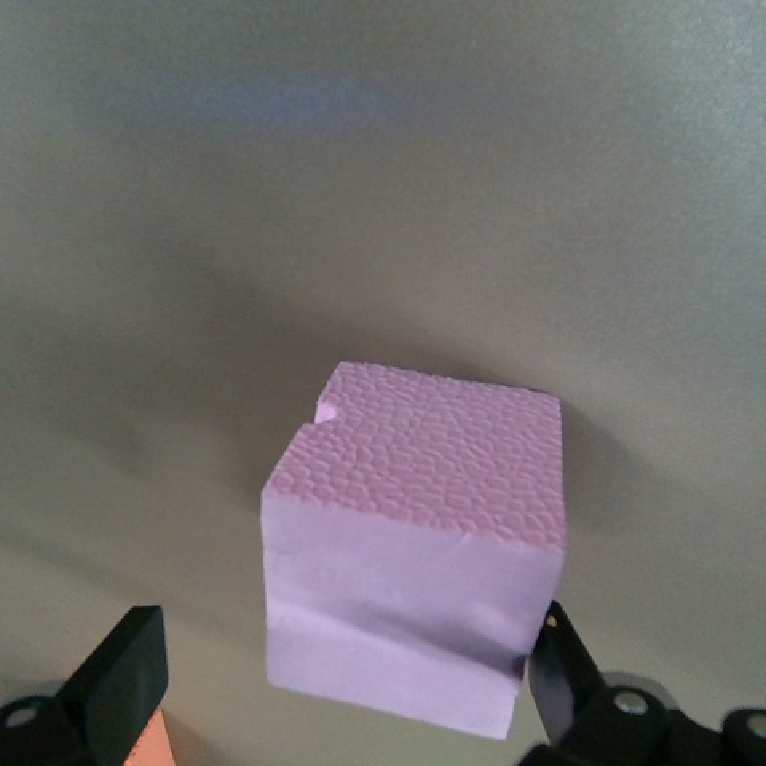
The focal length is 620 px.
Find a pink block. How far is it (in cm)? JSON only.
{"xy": [417, 541], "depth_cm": 11.4}
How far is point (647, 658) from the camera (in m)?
0.20
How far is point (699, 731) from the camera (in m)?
0.10
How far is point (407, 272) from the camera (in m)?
0.15
